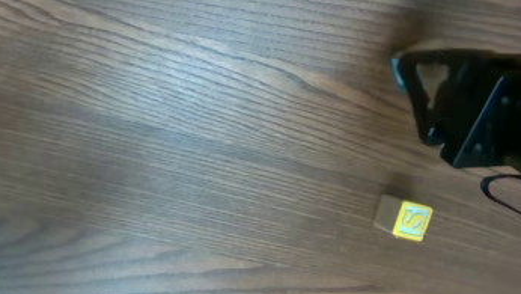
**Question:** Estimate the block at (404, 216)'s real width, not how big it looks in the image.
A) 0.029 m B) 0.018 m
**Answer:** A

